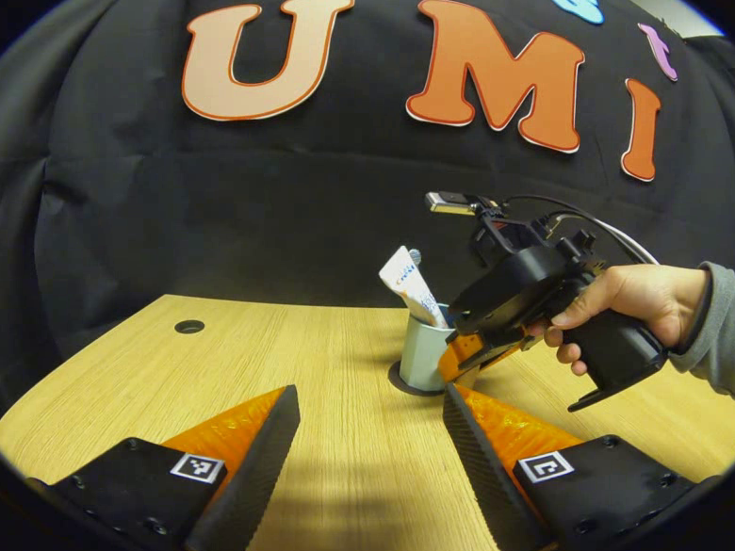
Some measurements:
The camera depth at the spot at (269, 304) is 60.0 centimeters.
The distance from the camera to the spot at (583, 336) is 19.4 centimeters.
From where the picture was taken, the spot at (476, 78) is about 40.1 centimeters away.
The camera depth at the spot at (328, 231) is 53.4 centimeters.
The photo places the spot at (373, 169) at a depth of 48.3 centimeters.
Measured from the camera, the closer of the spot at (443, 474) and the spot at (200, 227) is the spot at (443, 474).
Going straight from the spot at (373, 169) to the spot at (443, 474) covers 50.5 centimeters.
